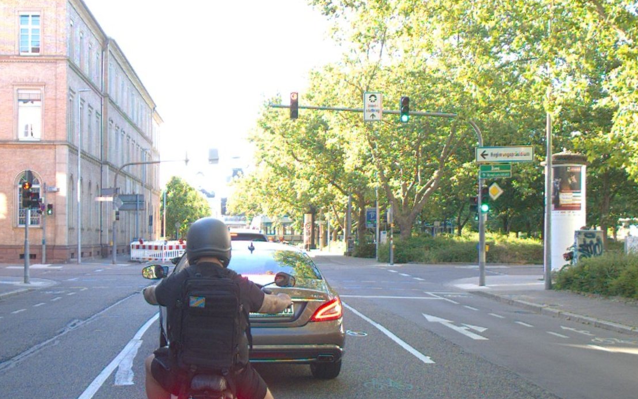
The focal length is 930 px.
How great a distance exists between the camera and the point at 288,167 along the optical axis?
7669 cm

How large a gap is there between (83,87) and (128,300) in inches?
1281

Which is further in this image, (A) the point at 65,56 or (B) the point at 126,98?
(B) the point at 126,98

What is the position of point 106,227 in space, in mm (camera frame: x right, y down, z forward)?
(-13785, 1735, 59764)

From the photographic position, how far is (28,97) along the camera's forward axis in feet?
156

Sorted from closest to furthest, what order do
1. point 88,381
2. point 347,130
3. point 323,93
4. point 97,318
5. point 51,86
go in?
1. point 88,381
2. point 97,318
3. point 51,86
4. point 323,93
5. point 347,130

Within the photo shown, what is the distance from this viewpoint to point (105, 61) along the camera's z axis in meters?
60.1

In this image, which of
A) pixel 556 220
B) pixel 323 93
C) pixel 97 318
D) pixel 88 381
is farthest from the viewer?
pixel 323 93

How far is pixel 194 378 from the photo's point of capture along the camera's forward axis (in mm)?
4777

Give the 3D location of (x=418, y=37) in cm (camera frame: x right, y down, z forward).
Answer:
(257, -401, 2466)

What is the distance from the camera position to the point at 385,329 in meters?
15.6

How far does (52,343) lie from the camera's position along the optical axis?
43.9 ft

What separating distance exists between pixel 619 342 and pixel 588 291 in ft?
32.3

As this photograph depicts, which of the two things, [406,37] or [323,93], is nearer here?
[406,37]

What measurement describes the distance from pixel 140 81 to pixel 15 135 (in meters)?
29.2

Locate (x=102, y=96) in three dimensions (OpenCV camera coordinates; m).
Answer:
(-13.91, -6.33, 59.38)

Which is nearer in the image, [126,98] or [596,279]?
[596,279]

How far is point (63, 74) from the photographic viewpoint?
4760 centimetres

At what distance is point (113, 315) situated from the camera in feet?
59.4

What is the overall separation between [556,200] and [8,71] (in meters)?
28.9

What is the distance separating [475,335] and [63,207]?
35.8 m

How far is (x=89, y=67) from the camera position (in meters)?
56.0

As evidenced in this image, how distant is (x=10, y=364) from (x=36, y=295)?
14176mm
